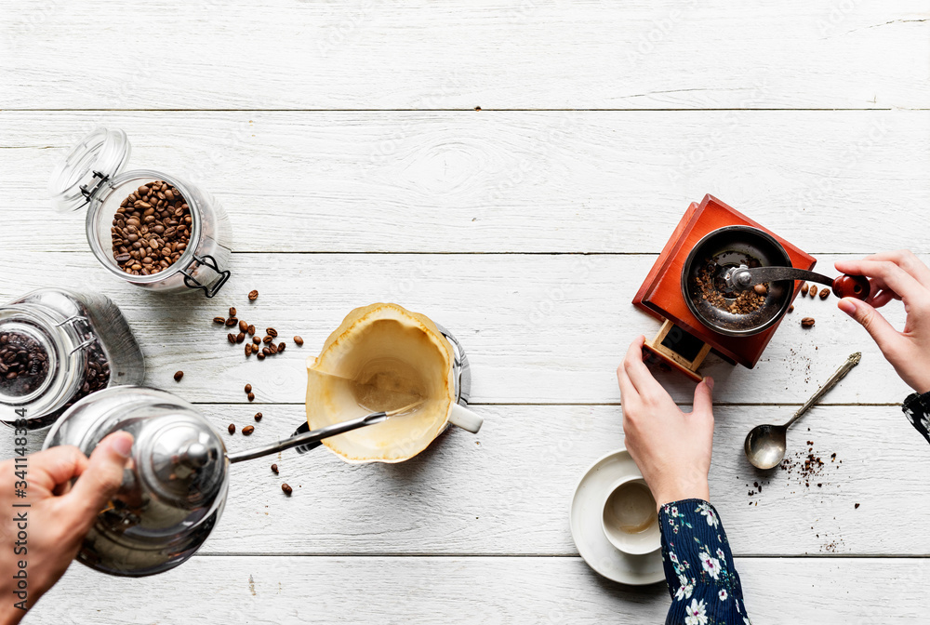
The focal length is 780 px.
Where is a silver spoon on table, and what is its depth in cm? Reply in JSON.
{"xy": [777, 435], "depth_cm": 68.4}
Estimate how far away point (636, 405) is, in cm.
65.8
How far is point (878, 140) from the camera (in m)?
0.708
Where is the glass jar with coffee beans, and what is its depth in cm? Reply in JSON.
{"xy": [143, 218], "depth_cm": 66.2}
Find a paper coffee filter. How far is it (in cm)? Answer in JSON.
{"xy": [381, 382], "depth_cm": 65.5}
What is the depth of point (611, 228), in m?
0.705
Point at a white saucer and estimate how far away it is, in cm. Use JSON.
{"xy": [595, 532], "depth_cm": 68.0}
